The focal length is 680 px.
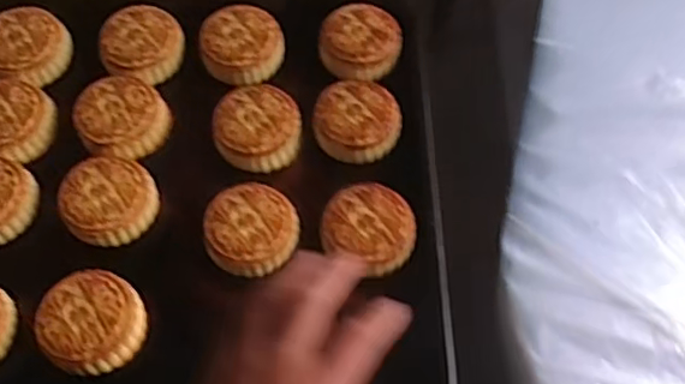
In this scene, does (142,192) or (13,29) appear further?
(13,29)

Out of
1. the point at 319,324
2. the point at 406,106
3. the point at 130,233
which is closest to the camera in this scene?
the point at 319,324

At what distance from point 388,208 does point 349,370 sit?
0.21m

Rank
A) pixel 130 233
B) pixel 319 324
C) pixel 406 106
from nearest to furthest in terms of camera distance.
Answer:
1. pixel 319 324
2. pixel 130 233
3. pixel 406 106

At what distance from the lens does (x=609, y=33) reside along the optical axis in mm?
732

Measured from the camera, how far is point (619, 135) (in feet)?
2.24

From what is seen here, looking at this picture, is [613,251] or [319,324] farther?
[613,251]

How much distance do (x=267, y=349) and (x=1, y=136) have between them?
1.150ft

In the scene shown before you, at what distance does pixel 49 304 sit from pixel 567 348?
41.9 centimetres

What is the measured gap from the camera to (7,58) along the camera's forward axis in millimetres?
612

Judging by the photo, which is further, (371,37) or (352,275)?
(371,37)

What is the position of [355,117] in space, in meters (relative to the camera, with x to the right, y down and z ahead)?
(0.011, -0.065, 0.590)

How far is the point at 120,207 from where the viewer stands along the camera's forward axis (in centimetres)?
55.0

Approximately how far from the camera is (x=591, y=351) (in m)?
0.58

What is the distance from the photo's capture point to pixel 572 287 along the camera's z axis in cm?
60.4

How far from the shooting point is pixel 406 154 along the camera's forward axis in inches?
23.15

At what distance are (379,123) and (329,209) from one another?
0.09 meters

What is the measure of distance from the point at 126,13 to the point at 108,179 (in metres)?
0.17

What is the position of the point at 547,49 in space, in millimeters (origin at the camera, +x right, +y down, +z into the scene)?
(218, -152, 728)

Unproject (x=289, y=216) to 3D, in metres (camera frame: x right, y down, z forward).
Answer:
(-0.043, 0.020, 0.553)

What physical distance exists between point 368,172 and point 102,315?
243 millimetres

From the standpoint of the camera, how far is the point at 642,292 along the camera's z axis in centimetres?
60.0

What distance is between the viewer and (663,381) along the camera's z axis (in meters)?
0.57
